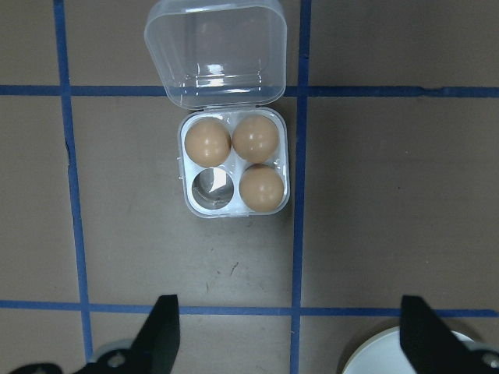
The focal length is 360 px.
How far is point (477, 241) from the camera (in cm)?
38.5
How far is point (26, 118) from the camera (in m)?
0.372
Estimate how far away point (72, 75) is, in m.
0.362
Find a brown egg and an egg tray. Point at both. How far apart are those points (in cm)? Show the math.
Brown egg: at (260, 185), depth ≈ 32.1 cm
Egg tray: at (235, 165), depth ≈ 34.3 cm
Difference across the image ≈ 3.0 cm
Depth difference = 34.3 - 32.1 = 2.2 cm
Total distance = sqrt(difference across the image^2 + depth difference^2) = sqrt(3.0^2 + 2.2^2) = 3.7 cm
